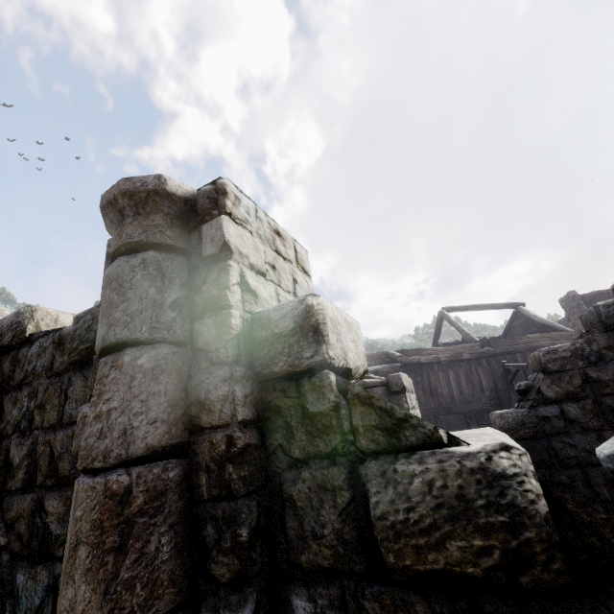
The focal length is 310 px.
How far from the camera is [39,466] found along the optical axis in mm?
2615

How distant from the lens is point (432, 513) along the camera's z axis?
126cm

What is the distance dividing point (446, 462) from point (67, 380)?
3.12m

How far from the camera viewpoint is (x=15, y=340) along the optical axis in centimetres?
333

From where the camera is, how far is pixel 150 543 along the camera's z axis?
54.4 inches

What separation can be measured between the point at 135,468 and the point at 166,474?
0.15 meters

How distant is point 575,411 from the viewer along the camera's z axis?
491cm

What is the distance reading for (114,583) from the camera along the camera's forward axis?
130cm

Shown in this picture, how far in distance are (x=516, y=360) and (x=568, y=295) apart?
14.0 metres

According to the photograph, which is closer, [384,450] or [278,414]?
[384,450]

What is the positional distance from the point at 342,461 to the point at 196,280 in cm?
137

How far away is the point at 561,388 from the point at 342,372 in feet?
16.9

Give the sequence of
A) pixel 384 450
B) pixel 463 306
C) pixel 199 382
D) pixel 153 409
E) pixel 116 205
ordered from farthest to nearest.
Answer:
pixel 463 306, pixel 116 205, pixel 199 382, pixel 153 409, pixel 384 450

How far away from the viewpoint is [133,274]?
1.88 m

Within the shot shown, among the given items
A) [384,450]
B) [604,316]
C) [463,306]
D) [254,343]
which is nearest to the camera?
[384,450]

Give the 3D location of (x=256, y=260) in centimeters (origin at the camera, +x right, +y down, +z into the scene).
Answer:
(-36, -33, 219)

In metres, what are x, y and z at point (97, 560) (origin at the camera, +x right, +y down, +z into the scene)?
(-0.91, 1.10, 1.33)

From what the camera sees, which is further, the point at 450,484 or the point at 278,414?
the point at 278,414

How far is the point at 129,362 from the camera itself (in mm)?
1684

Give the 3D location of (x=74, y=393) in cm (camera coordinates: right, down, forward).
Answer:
(-202, 76, 267)

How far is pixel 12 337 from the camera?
11.1 ft

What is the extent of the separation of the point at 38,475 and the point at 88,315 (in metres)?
1.39
